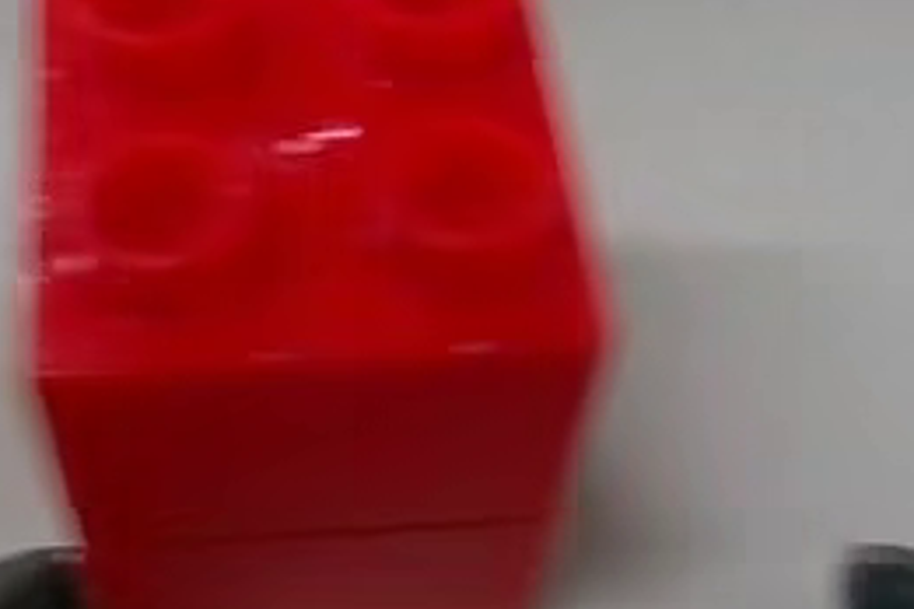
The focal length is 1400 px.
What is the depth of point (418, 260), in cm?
7.8
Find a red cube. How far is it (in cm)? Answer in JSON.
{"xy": [320, 295], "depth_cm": 7.8}
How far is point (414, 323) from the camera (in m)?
0.078
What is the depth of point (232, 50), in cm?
8.6
